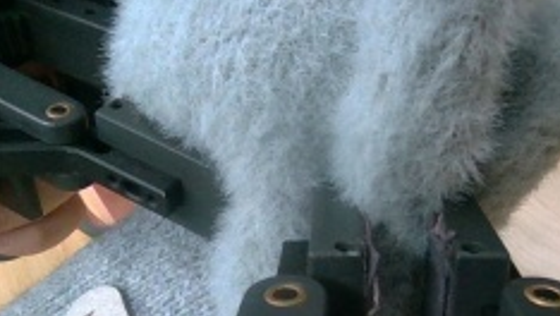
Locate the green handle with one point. No green handle in view, so I can't say.
